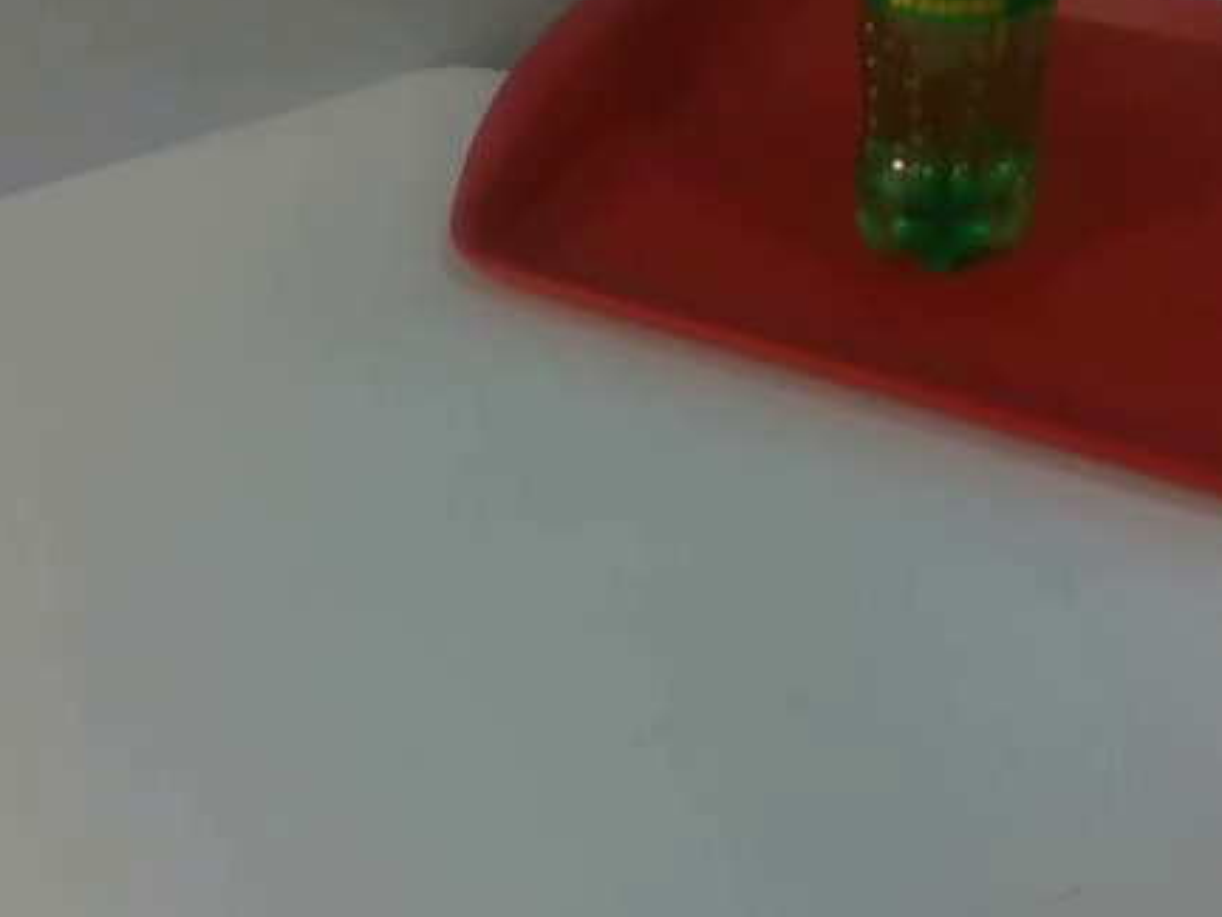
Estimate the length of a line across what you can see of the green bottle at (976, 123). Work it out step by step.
True size ≈ 5.8 cm
Opposite edges: (867, 122), (1040, 125)
Size in the image = sqrt((1040 - 867)^2 + (125 - 122)^2) = 173 px
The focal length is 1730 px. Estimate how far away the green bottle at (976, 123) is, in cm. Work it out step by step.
Depth = focal length * true size / size in the image = 1730 * 5.8 / 173 = 58.0 cm
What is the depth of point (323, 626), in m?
0.543
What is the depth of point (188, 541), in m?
0.574
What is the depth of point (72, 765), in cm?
51.7
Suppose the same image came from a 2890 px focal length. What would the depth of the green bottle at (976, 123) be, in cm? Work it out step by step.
Depth = focal length * true size / size in the image = 2890 * 5.8 / 173 = 96.9 cm
